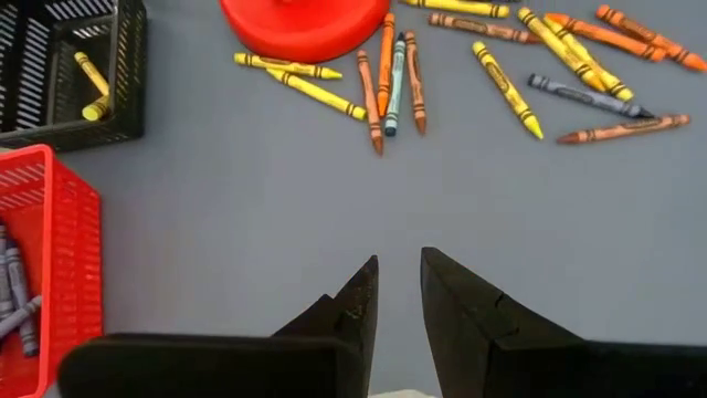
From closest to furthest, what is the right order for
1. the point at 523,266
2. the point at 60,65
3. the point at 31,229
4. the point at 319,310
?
the point at 319,310 < the point at 523,266 < the point at 31,229 < the point at 60,65

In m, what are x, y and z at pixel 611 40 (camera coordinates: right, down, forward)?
(0.198, -0.126, 0.275)

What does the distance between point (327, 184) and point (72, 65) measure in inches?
9.99

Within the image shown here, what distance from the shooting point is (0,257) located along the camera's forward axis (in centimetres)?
25.8

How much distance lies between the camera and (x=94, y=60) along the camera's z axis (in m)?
0.31

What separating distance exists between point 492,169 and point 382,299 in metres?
0.12

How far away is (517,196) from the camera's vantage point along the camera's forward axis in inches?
10.00

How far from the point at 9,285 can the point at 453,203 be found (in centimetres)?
32.4

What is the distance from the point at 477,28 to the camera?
0.939 ft

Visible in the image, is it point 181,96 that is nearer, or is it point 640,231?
point 640,231

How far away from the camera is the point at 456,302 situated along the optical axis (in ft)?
0.23

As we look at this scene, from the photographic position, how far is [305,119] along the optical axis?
0.28 metres

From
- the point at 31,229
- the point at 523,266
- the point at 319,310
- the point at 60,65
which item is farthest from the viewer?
the point at 60,65

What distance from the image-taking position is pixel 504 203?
0.25 m

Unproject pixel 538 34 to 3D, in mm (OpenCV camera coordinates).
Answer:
(146, -134, 284)

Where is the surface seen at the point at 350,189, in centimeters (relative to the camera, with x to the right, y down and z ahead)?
(-0.4, -0.9, 26.4)

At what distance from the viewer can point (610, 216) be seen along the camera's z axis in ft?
0.81

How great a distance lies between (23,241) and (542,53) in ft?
1.40

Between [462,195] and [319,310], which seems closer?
[319,310]

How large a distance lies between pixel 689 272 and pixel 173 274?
1.156 ft

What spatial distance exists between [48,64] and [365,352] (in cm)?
38.8

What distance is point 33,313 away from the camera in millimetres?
247

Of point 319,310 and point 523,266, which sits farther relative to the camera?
point 523,266
